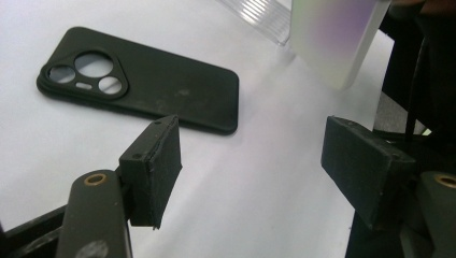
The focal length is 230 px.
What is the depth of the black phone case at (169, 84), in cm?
19.4
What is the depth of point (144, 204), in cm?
7.4
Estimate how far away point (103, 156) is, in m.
0.174
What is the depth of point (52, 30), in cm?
21.0
